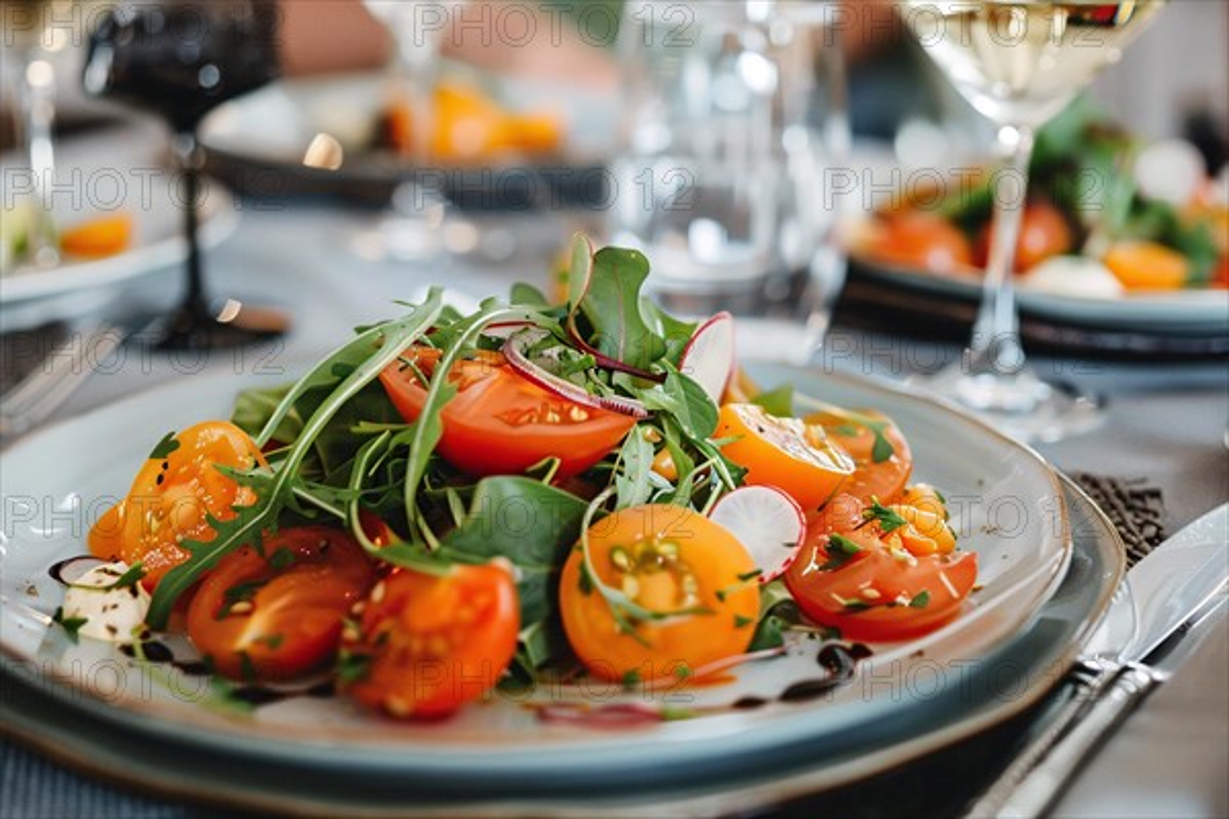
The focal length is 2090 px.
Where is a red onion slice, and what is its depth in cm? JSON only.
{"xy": [560, 381], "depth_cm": 50.7}
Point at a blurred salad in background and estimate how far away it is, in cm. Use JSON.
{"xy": [1074, 218], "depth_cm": 86.2}
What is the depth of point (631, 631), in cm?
45.4
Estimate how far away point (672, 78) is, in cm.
90.1
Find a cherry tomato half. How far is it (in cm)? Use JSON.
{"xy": [504, 418], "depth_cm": 49.9}
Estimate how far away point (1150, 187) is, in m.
0.88
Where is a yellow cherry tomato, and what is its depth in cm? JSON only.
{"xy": [660, 586], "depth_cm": 46.7}
